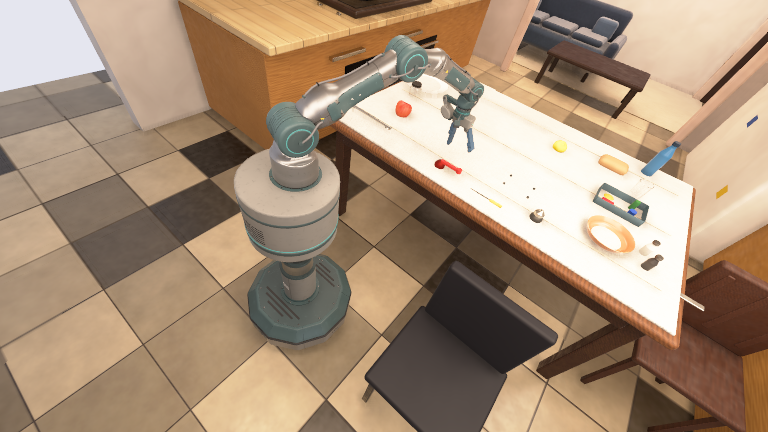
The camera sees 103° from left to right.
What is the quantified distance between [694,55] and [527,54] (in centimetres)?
240.4

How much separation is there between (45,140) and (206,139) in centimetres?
106.7

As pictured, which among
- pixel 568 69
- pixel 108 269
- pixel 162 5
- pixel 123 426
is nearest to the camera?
pixel 123 426

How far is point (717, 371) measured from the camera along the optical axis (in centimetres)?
139.2

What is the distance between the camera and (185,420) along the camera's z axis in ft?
4.425

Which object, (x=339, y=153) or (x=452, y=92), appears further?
(x=452, y=92)

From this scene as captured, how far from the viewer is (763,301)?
50.12 inches

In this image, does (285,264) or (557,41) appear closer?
(285,264)

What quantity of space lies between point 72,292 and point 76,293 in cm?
2.2

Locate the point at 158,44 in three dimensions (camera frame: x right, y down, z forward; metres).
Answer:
(-1.635, -1.243, 2.232)

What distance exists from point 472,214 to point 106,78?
3.580 meters

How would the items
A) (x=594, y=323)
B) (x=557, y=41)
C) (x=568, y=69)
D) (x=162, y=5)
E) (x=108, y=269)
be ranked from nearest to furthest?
1. (x=108, y=269)
2. (x=594, y=323)
3. (x=162, y=5)
4. (x=557, y=41)
5. (x=568, y=69)

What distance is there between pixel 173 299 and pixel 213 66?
1707mm

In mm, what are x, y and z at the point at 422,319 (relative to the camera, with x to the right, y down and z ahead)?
(167, 450, 1340)

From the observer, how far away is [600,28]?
14.404 feet

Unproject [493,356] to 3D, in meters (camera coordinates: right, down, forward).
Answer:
(0.427, 0.547, 1.200)

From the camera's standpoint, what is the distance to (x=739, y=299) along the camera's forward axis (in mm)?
1327

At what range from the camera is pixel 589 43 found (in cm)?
431.0

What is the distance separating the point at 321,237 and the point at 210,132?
2113mm

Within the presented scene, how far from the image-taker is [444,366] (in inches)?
48.28

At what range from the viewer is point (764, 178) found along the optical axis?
2022 millimetres

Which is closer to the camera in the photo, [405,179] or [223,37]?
[405,179]

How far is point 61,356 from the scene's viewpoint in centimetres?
143.1
